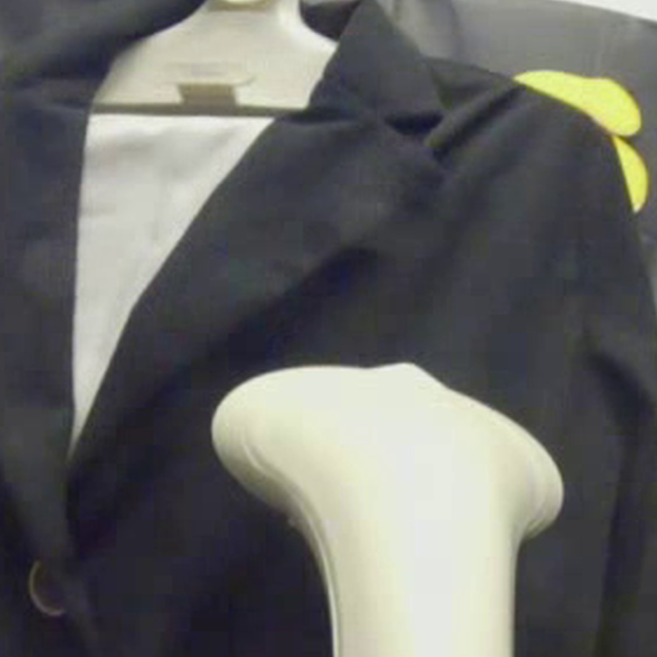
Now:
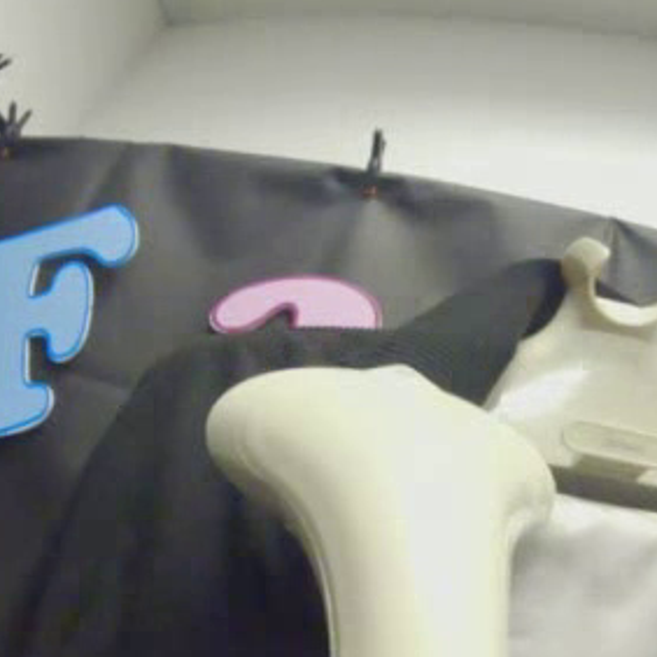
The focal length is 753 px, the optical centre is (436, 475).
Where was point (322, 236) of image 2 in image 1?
hidden
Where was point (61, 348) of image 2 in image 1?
out of view
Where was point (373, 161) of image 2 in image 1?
out of view
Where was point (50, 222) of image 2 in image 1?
out of view
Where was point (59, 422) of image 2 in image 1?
out of view
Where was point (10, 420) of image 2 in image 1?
out of view
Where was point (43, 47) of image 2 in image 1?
out of view
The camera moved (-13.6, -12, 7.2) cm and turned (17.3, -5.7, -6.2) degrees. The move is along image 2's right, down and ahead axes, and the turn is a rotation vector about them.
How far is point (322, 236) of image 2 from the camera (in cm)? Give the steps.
Match in image 1: hidden, so can't triangulate
Depth ≈ 92.2 cm
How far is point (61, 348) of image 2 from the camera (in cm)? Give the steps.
Match in image 1: out of view, so can't triangulate
Depth ≈ 74.7 cm
